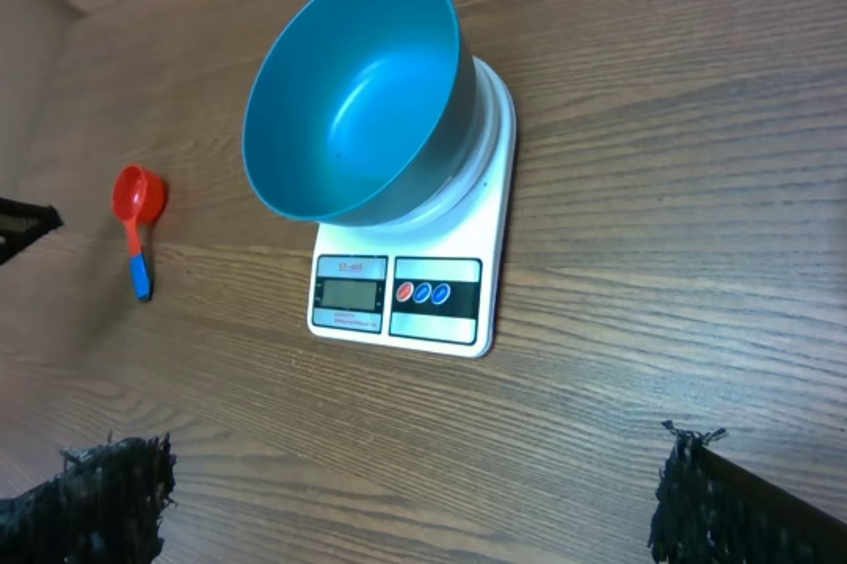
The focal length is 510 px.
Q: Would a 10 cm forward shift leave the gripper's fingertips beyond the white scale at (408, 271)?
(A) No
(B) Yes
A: (A)
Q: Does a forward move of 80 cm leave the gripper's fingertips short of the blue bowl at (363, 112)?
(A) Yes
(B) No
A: (B)
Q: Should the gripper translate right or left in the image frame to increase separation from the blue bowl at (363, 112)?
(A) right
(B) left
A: (A)
